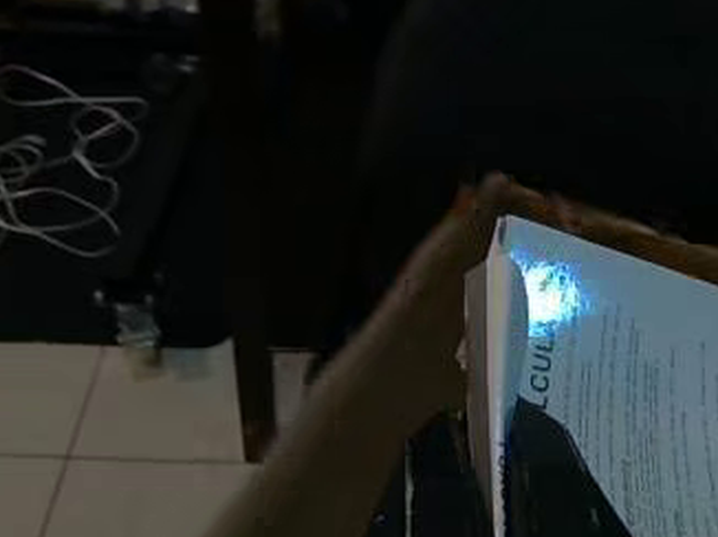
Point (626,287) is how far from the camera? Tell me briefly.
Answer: Point (626,287) appears at a camera distance of 5.7 inches.
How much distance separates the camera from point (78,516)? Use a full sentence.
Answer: From the viewpoint of this photo, point (78,516) is 39.2 inches away.
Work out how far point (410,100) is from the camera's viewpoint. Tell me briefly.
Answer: Point (410,100) is at a depth of 22.0 inches.
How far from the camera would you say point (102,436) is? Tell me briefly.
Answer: The depth of point (102,436) is 42.4 inches.
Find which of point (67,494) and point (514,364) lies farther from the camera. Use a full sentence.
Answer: In terms of distance to the camera, between point (67,494) and point (514,364) the larger belongs to point (67,494).
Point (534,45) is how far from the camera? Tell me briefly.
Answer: In camera coordinates, point (534,45) has a depth of 21.0 inches.
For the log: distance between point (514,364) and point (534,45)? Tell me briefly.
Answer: distance from point (514,364) to point (534,45) is roughly 18.2 inches
